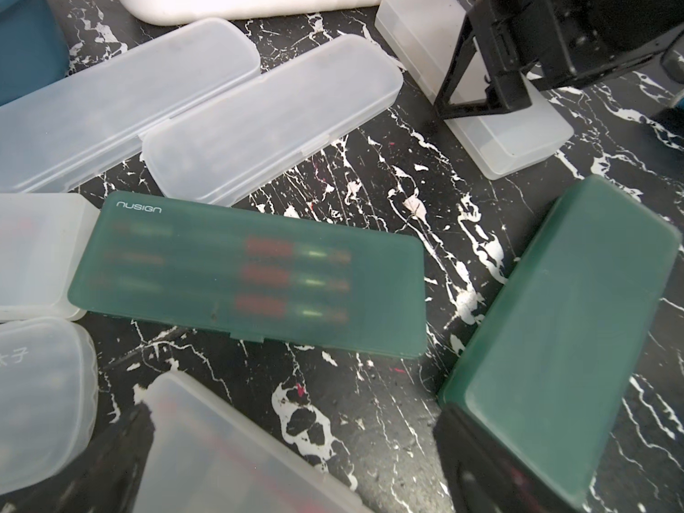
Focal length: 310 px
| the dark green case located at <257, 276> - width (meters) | 0.07 |
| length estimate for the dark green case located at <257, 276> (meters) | 0.20 |
